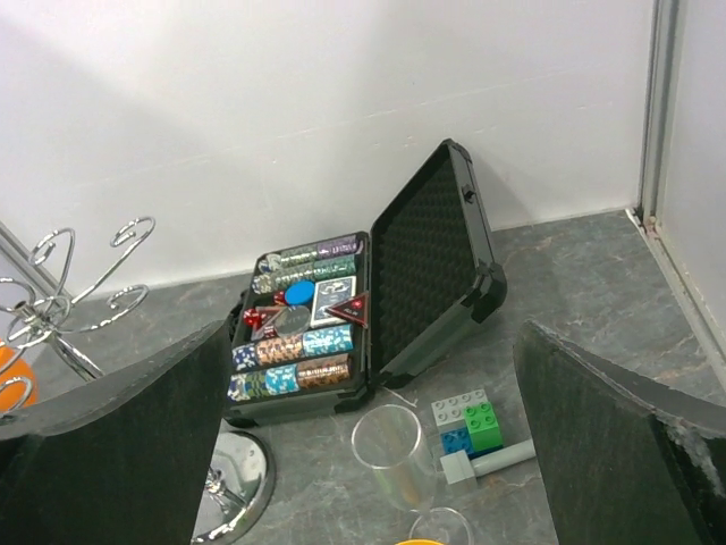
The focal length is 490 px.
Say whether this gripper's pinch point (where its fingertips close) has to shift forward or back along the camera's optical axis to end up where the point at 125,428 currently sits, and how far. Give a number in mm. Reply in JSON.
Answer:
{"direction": "back", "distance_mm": 63}

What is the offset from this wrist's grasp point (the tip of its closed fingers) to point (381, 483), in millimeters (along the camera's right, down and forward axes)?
(12, 143, 222)

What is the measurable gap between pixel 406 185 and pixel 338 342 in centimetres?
28.2

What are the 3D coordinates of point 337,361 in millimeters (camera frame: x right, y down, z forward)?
(-32, 113, 625)

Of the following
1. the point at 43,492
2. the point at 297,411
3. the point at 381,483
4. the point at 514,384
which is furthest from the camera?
the point at 297,411

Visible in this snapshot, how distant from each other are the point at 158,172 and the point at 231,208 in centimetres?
13.7

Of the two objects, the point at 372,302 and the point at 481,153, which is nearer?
the point at 372,302

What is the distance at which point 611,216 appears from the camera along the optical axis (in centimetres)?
77.1

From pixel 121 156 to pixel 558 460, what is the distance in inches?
35.55

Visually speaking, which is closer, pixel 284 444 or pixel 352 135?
pixel 284 444

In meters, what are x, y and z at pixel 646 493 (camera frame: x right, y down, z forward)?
(0.045, 0.035, 0.075)

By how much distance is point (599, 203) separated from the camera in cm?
80.6

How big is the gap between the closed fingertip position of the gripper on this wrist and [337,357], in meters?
0.493

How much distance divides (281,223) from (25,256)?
1.847 ft

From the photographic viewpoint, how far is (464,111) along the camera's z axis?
28.79 inches

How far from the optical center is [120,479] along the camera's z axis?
3.35 inches

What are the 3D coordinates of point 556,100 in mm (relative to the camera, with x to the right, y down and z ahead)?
(282, -250, 703)

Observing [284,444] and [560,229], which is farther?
[560,229]

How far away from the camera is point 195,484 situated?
11.9 cm

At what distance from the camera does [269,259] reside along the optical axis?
2.814 feet

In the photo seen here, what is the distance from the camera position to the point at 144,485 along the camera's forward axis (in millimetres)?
94

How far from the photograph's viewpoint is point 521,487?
50.7cm

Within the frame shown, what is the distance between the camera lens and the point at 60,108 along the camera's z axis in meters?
0.803

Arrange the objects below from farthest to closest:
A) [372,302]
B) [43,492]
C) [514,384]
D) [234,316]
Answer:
1. [234,316]
2. [372,302]
3. [514,384]
4. [43,492]

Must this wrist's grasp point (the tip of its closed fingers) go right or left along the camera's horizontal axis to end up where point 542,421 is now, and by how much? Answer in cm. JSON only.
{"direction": "right", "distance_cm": 4.2}

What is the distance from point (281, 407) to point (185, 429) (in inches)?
21.38

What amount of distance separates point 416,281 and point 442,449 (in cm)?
21.6
